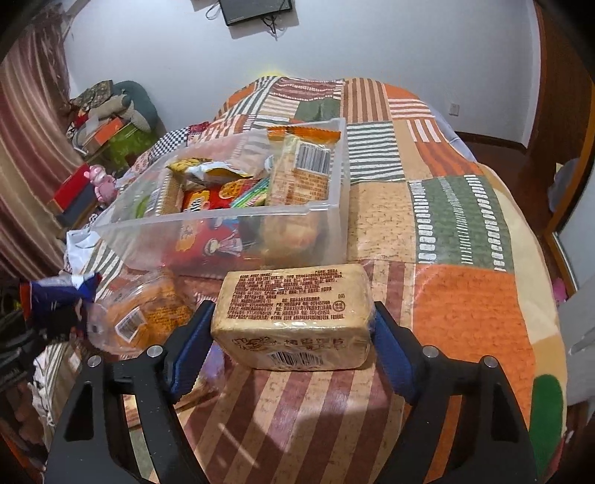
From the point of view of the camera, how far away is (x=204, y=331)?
94 mm

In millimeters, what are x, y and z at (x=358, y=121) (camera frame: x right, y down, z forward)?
(151, -280, 445)

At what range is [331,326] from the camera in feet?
0.292

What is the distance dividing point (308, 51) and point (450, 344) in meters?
1.517

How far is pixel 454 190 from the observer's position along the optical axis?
0.182m

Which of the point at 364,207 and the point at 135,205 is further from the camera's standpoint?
the point at 135,205

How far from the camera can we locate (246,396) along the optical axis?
0.373 ft

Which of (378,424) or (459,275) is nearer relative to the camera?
(378,424)

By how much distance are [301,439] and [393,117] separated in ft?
1.825

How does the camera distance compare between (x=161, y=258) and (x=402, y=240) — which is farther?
(x=161, y=258)

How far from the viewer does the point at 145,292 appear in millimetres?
133

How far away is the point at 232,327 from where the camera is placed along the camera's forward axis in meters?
0.096

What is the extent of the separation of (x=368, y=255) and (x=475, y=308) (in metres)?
0.094

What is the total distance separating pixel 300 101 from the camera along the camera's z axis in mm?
510

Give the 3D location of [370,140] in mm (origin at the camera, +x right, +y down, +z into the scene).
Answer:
(150, -202, 387)

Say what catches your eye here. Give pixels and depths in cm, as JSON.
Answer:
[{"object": "bin", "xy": [223, 218], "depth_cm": 12.6}, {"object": "patchwork quilt", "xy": [465, 298], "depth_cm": 12.6}, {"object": "tan wrapped cracker pack", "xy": [294, 309], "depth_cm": 9.7}]

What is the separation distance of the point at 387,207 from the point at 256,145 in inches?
6.19

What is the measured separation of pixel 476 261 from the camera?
0.448 ft
